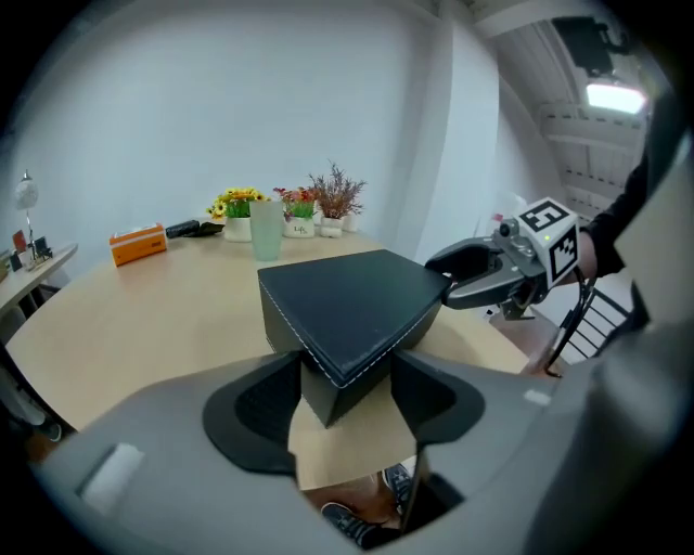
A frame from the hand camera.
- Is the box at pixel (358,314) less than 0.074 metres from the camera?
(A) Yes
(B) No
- B
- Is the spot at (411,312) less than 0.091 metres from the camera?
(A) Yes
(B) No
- B
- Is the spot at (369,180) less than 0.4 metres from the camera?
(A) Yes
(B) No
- B
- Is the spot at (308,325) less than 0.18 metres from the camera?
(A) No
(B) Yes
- B
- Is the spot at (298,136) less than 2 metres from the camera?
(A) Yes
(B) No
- A
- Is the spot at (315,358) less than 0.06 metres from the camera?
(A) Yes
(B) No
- B
